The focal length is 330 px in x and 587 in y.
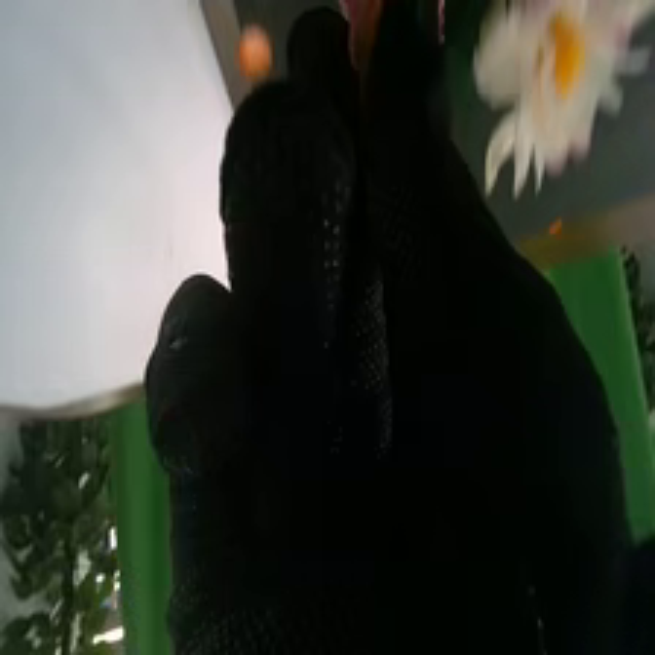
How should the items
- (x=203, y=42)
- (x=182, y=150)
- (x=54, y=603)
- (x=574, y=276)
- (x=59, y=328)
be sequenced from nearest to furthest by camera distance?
1. (x=203, y=42)
2. (x=182, y=150)
3. (x=59, y=328)
4. (x=574, y=276)
5. (x=54, y=603)

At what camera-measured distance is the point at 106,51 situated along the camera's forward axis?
4.49 inches

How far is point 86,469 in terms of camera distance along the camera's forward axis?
2523 mm

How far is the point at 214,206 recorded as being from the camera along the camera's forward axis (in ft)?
0.612

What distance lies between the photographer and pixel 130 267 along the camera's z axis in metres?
0.211

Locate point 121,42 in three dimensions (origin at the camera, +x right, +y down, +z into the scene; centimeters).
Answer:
(-7.2, -5.5, 11.3)

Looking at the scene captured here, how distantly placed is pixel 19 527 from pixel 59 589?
0.392 m

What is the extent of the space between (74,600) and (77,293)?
301.8 centimetres

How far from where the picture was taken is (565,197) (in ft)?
0.952

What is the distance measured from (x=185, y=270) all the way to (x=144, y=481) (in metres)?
1.276

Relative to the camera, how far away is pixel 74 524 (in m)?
2.460

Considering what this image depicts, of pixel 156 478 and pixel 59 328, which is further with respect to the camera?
pixel 156 478

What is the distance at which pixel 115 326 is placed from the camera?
0.267m

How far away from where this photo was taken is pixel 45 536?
2423 mm

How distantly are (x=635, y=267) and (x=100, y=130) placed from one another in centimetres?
333.9

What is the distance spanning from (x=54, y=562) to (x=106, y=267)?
308.4 cm

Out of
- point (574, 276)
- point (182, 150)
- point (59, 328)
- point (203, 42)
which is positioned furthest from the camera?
point (574, 276)

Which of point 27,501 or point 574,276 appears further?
point 27,501

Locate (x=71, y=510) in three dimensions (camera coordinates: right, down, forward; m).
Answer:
(-1.955, 0.785, 2.469)

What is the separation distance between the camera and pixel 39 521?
2429 millimetres

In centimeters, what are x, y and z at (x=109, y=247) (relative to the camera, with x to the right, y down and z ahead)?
(-12.9, -2.6, 19.1)

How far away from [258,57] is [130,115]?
0.180ft

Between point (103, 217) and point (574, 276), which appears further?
point (574, 276)
